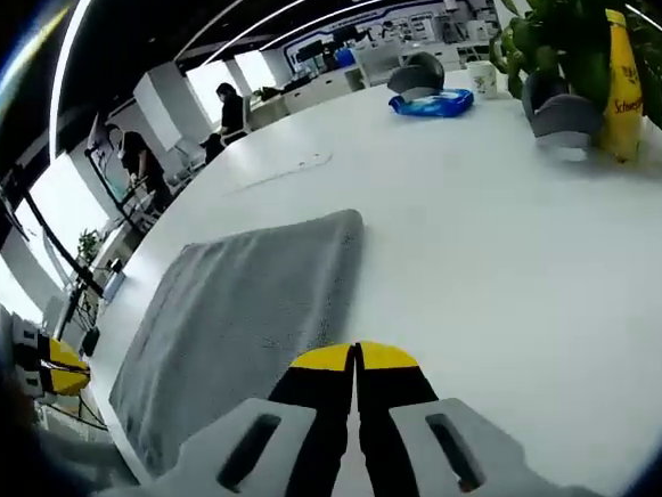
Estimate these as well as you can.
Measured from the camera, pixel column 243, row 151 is 0.79 meters away.
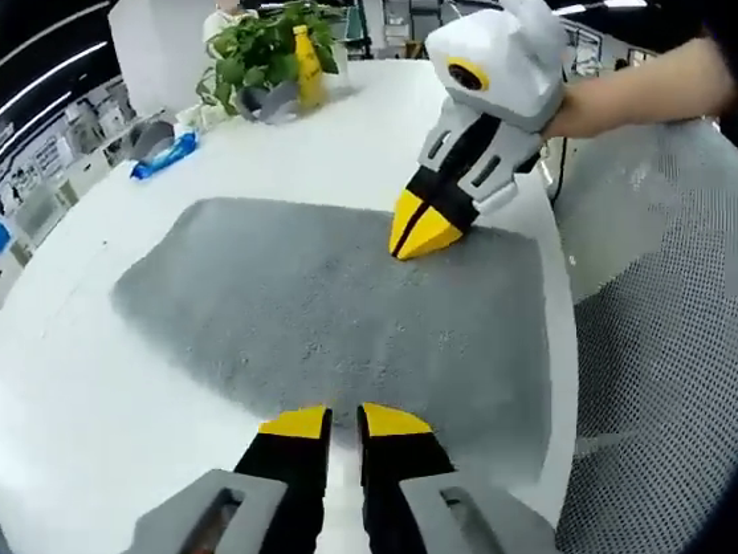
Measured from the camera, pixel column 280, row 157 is 0.37 meters away.
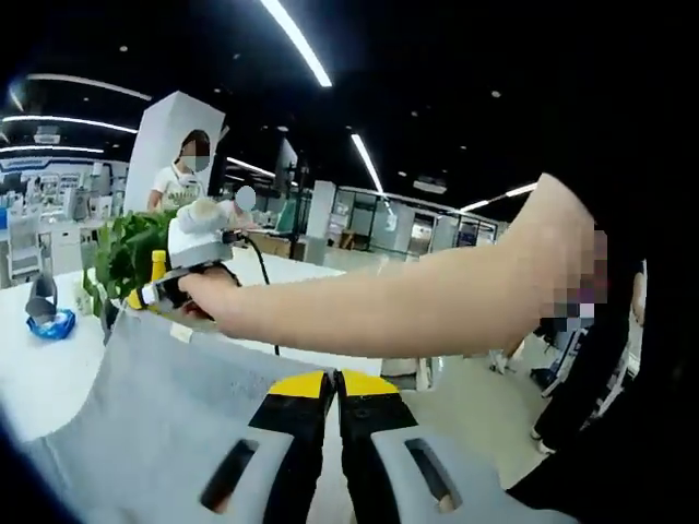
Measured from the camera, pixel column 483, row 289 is 0.14 meters away.
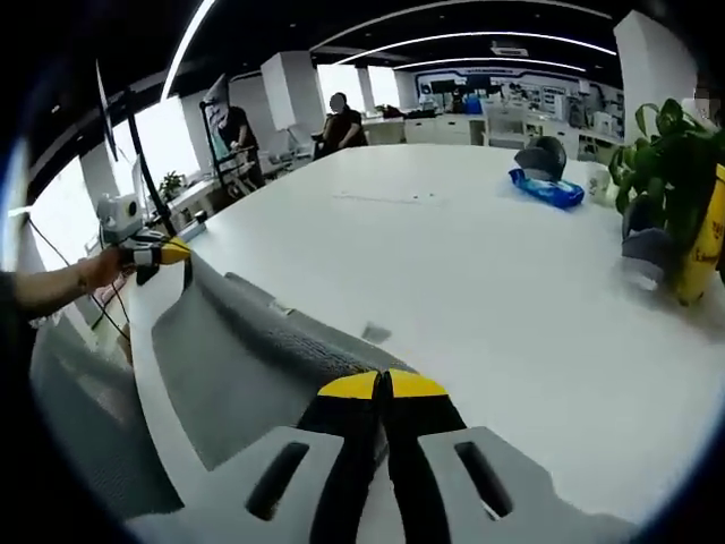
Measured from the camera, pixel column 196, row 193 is 1.67 meters away.
